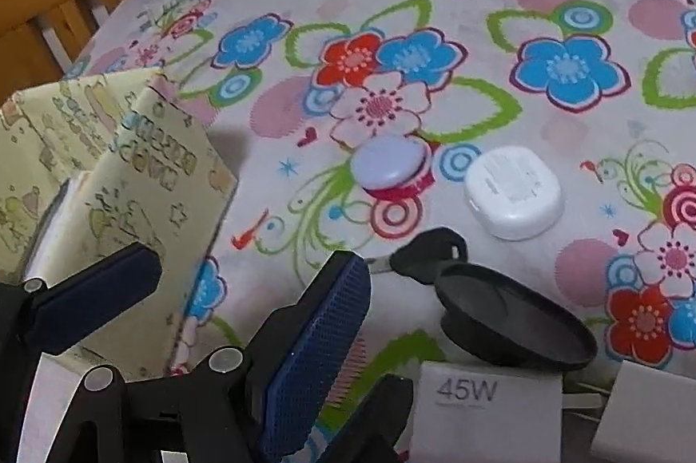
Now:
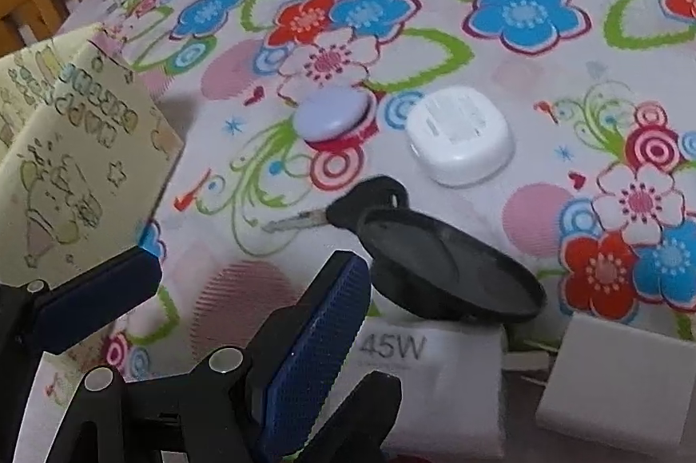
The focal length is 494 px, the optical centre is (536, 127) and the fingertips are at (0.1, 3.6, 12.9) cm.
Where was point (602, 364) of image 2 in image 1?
[645, 404]
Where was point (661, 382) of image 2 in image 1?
[693, 419]
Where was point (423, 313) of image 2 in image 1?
[491, 359]
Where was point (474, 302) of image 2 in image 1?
[526, 345]
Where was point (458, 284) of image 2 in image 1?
[507, 326]
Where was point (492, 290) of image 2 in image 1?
[541, 333]
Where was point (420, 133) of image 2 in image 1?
[480, 191]
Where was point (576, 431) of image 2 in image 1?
[622, 459]
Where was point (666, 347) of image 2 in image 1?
out of view
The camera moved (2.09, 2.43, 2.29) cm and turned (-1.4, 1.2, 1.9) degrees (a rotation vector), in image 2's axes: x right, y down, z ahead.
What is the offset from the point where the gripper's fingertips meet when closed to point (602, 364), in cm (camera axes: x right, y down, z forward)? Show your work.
In image 1: (645, 404)
Lens distortion: too large to triangulate
Depth ≈ 14.1 cm
Right of the camera ≈ 2.1 cm
Down from the camera ≈ 7.4 cm
From the fingertips = (right, down, depth) − fingertips = (2.1, 7.4, 14.1) − (0.1, 3.6, 12.9) = (2.0, 3.8, 1.2) cm
Between the fingers? no
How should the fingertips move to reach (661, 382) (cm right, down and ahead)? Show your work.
In image 1: (693, 419)
Lens distortion: too large to triangulate
Depth ≈ 13.5 cm
Right of the camera ≈ 3.9 cm
Down from the camera ≈ 7.9 cm
From the fingertips = (right, down, depth) − fingertips = (3.9, 7.9, 13.5) − (0.1, 3.6, 12.9) = (3.8, 4.3, 0.6) cm
Between the fingers? no
